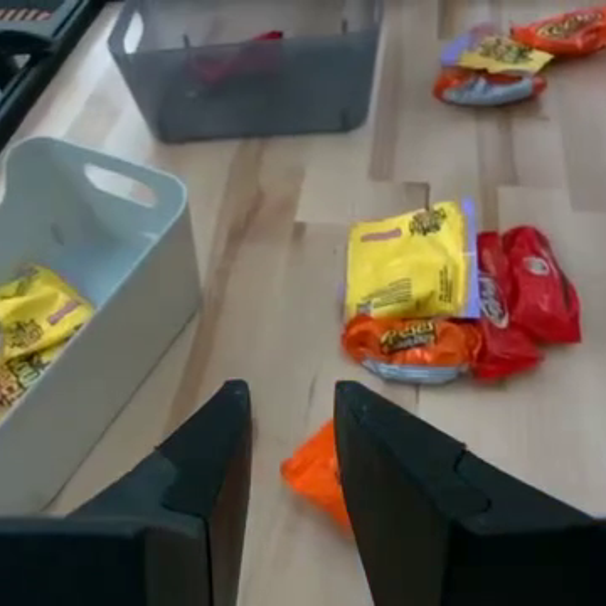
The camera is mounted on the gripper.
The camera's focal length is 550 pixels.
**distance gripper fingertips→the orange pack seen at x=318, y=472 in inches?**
6.0 in

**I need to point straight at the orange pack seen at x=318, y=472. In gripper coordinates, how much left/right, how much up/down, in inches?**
0.9 in right, 3.9 in down

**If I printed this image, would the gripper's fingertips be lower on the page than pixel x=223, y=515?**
no

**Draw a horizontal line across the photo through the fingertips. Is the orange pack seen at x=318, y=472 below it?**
yes

